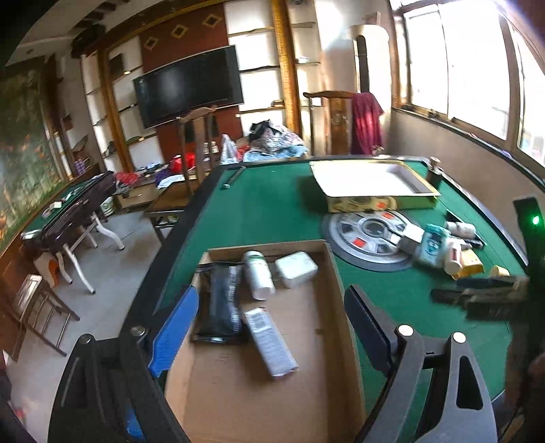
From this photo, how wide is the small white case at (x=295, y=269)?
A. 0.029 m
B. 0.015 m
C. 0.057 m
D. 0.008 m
C. 0.057 m

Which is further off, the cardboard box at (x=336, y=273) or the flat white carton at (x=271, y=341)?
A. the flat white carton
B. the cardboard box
B. the cardboard box

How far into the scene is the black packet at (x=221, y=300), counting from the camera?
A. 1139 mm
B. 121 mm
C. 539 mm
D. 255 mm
D. 255 mm

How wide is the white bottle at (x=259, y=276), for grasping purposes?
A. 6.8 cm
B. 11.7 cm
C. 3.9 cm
C. 3.9 cm

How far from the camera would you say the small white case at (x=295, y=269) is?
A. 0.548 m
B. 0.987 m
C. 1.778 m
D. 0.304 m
D. 0.304 m

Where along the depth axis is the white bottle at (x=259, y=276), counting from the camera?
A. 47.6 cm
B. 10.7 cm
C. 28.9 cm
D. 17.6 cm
C. 28.9 cm

